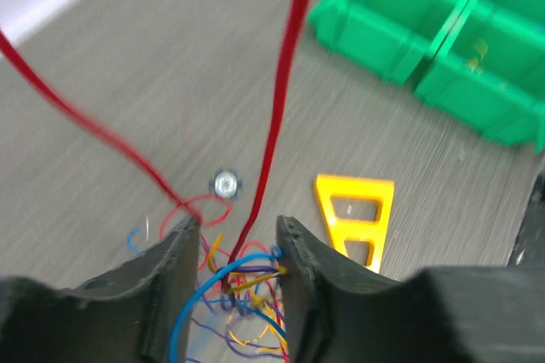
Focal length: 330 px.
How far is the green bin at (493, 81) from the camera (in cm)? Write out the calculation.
True span ~ 14.2 cm
Opposite edges: (474, 127), (525, 27)
Apparent span = sqrt((525 - 474)**2 + (127 - 27)**2) = 112 px
Distance from the camera = focal length * true span / apparent span = 330 * 14.2 / 112 = 41.8 cm
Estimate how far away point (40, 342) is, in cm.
3.4
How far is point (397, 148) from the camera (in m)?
0.438
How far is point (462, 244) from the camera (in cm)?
39.2
